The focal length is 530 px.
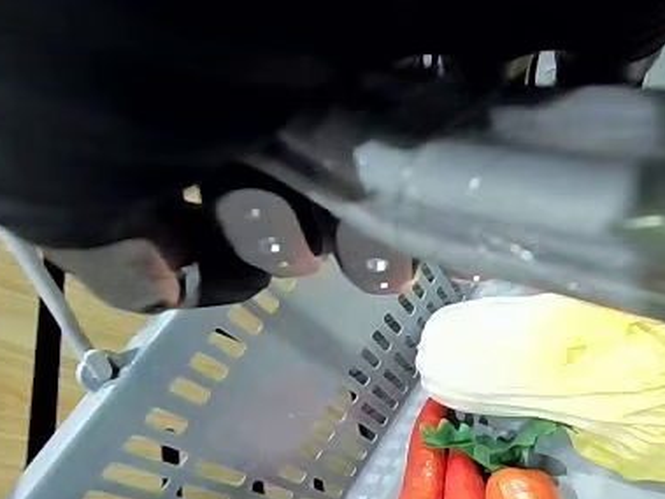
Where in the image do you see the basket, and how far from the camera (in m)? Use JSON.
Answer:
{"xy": [172, 457], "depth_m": 0.253}

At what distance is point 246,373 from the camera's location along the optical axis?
26.1cm

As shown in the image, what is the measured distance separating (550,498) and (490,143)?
0.862ft

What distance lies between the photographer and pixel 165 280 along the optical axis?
91mm

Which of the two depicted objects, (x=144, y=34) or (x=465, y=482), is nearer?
(x=144, y=34)

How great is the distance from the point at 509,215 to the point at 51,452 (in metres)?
0.235

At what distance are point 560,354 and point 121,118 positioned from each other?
24.2cm

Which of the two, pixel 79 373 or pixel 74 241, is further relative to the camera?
pixel 79 373

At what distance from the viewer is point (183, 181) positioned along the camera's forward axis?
0.072m

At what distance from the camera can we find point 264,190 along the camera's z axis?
0.078 meters

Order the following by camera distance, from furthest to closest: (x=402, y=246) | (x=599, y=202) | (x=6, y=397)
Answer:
(x=6, y=397) → (x=402, y=246) → (x=599, y=202)

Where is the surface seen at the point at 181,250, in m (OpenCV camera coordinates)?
(-0.024, 0.000, 0.088)

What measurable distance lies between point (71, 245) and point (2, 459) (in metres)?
0.359

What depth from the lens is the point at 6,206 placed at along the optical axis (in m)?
0.070

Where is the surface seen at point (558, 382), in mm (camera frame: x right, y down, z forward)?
(112, 65, 248)

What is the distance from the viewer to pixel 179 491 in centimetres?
25.8

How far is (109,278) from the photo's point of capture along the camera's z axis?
3.49 inches

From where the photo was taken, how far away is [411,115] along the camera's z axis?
2.46 inches
